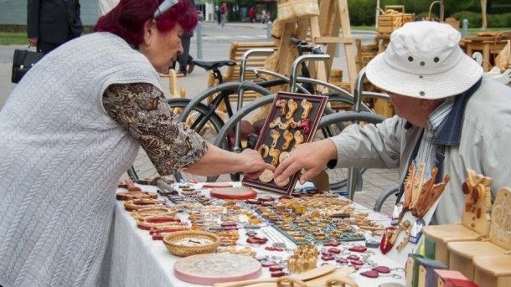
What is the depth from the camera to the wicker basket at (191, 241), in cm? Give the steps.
Edges: (165, 246), (219, 238)
Actual span parallel to the image plane: about 14.6 cm
Span in pixels = sqrt((219 - 165)^2 + (246 - 238)^2) = 55 px
Focal length: about 770 px
Depth = focal length * actual span / span in pixels = 770 * 14.6 / 55 = 204.4 cm
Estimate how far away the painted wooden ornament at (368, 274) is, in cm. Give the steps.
Edges: (360, 272), (378, 275)
Actual span parallel to the image plane: about 4.7 cm
Span in pixels = sqrt((378 - 360)^2 + (275 - 272)^2) = 18 px
Depth = focal length * actual span / span in pixels = 770 * 4.7 / 18 = 201.1 cm
